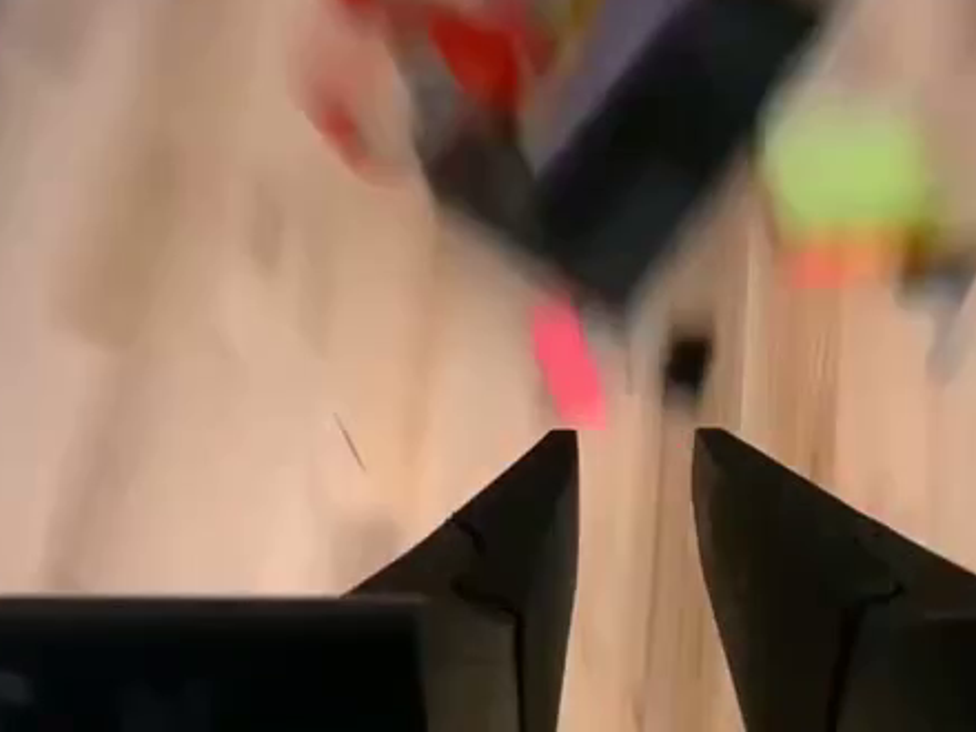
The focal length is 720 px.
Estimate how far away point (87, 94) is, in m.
0.314
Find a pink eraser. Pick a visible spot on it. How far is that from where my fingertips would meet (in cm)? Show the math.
Where the fingertips would meet: pixel (642, 466), depth ≈ 11.0 cm
Pink eraser: pixel (557, 333), depth ≈ 31.3 cm
Forward = object depth - fingertip depth = 31.3 - 11.0 = 20.3 cm
Right of the fingertips ≈ -1.8 cm
Down from the fingertips ≈ -2.2 cm
Distance = √(forward² + right² + down²) = √(20.3² + (-1.8)² + (-2.2)²) = 20.5 cm
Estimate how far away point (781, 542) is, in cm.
7.1
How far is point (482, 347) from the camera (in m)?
0.312
